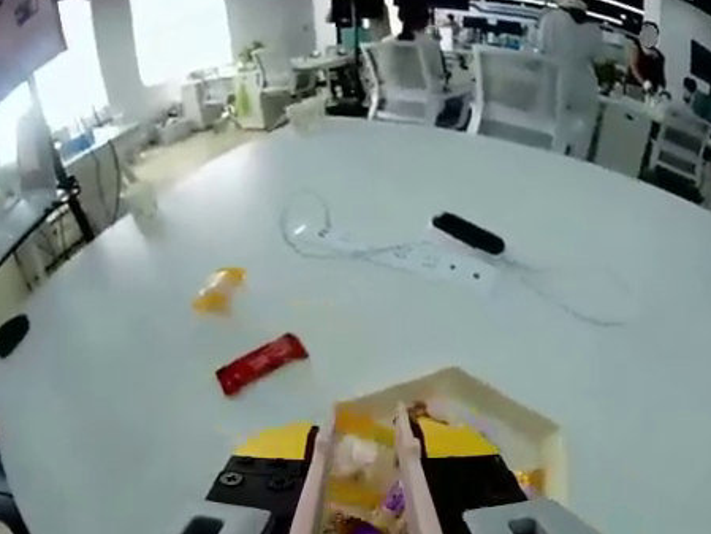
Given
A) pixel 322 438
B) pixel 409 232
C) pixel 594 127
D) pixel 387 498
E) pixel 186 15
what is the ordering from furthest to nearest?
1. pixel 186 15
2. pixel 594 127
3. pixel 409 232
4. pixel 387 498
5. pixel 322 438

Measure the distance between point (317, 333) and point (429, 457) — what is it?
29.4 cm

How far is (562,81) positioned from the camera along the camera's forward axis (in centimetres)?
109.3

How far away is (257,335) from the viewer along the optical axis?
371 mm

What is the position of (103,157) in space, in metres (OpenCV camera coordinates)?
(-1.642, -0.707, 1.657)

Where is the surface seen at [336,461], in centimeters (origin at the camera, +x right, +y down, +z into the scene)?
(-1.6, 15.6, 23.7)

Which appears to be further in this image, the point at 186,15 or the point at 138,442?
the point at 186,15

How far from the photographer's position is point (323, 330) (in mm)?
371

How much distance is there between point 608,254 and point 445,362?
1.165 ft

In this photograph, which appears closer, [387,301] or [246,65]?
[387,301]

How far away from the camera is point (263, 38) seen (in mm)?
4505

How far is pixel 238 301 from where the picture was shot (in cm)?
41.4

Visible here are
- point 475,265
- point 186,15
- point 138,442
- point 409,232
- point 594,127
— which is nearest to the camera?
point 138,442

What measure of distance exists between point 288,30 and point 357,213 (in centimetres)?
599.4

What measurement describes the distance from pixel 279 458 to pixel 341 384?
0.806 feet

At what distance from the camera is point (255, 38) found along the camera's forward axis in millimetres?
4392

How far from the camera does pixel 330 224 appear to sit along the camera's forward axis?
0.54 metres

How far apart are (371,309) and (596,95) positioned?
2171 mm

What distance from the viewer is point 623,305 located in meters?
0.35

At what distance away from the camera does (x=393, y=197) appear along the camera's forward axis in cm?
59.3

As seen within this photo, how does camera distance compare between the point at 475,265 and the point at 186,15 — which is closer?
the point at 475,265

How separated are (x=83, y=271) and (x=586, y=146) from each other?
252.0 centimetres

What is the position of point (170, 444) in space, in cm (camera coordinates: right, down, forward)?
(-18.4, 17.5, 26.3)
